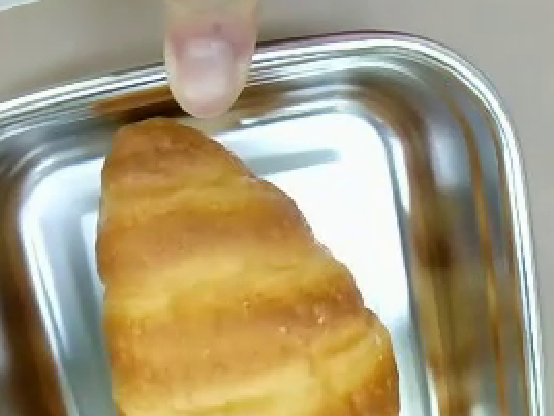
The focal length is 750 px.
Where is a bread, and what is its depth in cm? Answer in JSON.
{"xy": [247, 367], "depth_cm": 15.9}
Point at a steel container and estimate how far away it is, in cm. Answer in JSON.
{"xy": [484, 305], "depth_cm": 17.0}
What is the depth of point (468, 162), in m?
0.16
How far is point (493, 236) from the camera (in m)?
0.16
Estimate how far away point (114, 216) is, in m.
0.16
